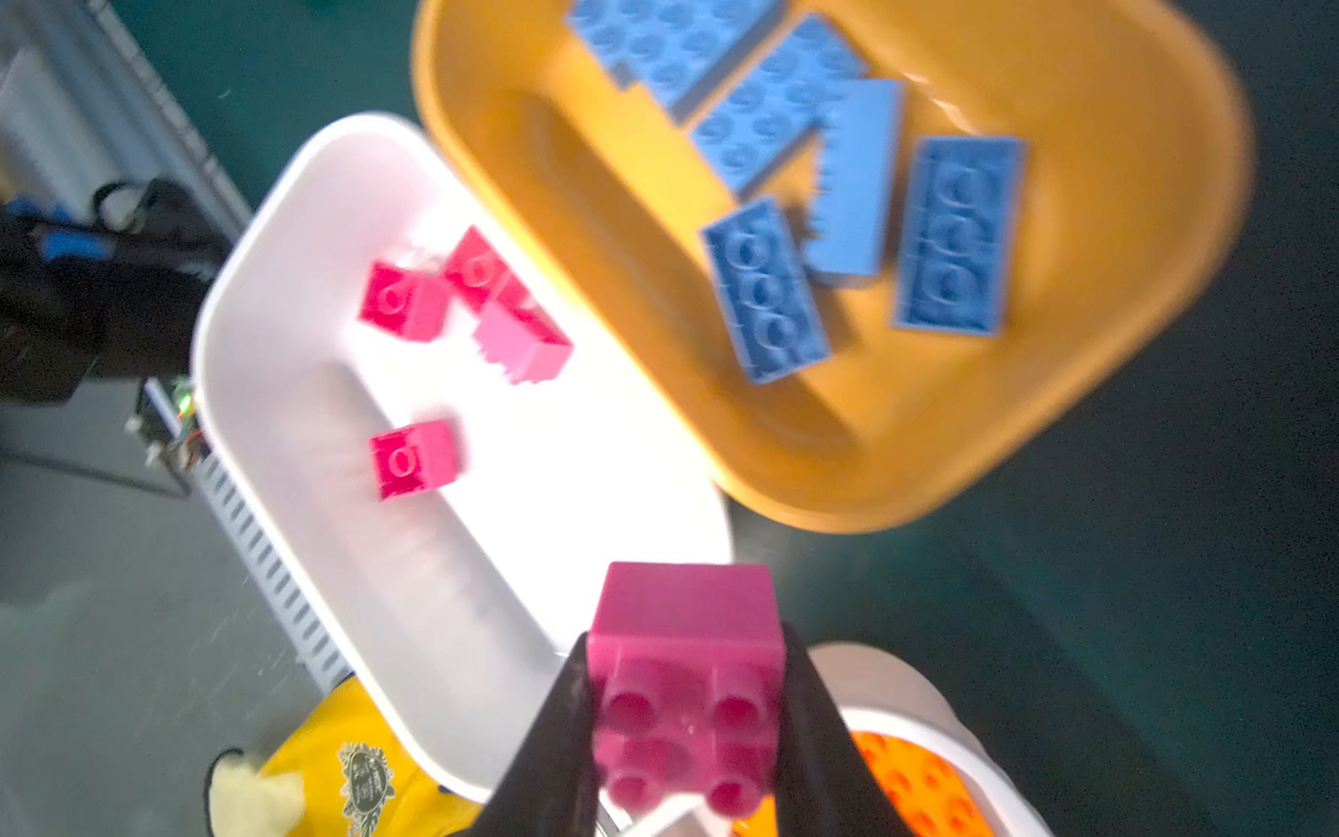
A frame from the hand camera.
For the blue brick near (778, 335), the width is 3.4 cm.
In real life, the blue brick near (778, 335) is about 6.5 cm long.
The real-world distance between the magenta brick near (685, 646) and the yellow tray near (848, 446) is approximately 14.1 cm.
